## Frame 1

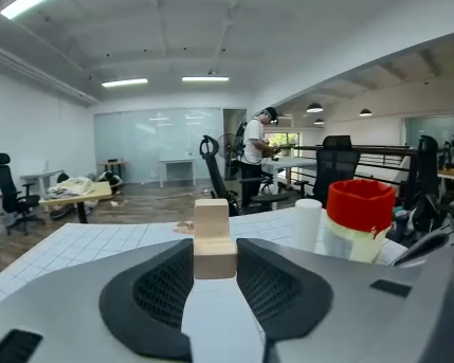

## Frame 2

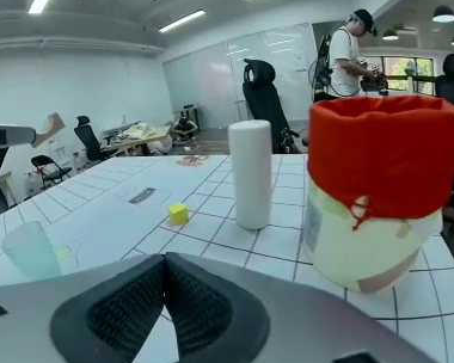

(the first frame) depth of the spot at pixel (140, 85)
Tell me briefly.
I'd say 13.1 feet.
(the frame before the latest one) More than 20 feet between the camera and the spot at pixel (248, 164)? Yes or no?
No.
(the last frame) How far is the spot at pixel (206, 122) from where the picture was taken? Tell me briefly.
I'd say 17.0 feet.
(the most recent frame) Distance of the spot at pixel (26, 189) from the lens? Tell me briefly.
6.0 feet.
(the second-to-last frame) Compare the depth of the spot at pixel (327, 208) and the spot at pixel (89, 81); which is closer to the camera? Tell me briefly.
It looks like the spot at pixel (327, 208) is nearer.
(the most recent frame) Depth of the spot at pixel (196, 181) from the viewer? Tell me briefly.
Roughly 1.7 feet from the viewpoint.
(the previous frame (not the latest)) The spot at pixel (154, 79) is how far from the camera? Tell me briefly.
13.3 feet, roughly.
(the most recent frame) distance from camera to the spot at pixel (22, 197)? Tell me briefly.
5.8 feet, roughly.
